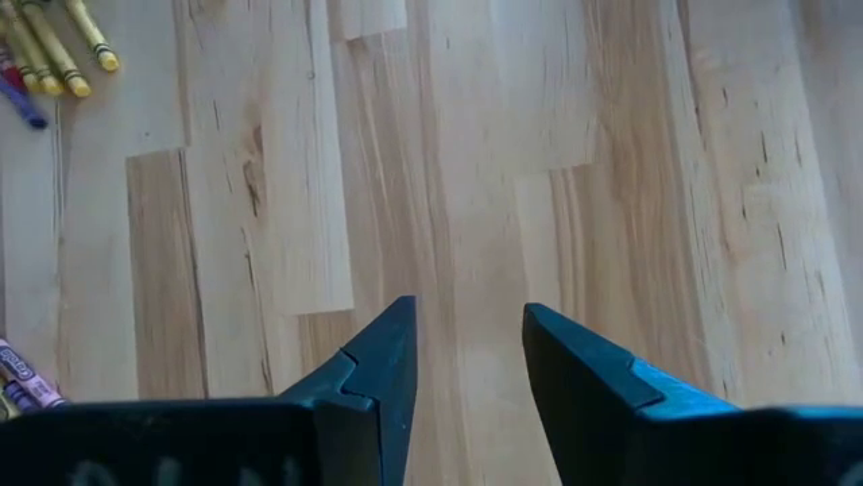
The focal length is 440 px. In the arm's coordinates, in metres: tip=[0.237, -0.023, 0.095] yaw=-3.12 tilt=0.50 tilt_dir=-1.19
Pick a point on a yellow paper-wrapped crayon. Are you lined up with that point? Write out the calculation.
Yellow paper-wrapped crayon: pixel (73, 78)
Where the gripper would land: (503, 304)
Error right in the image ≈ -0.253 m
Error up in the image ≈ 0.130 m
Image right, in the arm's axes = (cos(yaw), sin(yaw)) = (cos(-3.12), sin(-3.12)) = (-1.000, -0.022)
Image up, in the arm's axes = (-sin(yaw), cos(yaw)) = (0.022, -1.000)
Move = error right × image right + error up × image up = -0.253 × (-1.000, -0.022) + 0.130 × (0.022, -1.000) = (0.256, -0.124) m
Target = tip + move = (0.237, -0.023) + (0.256, -0.124) = (0.493, -0.147) m
Distance to move = √(0.256² + (-0.124)²) = 0.284 m
Lined up (within 0.02 m)? 0.284 ≥ 0.02, so no
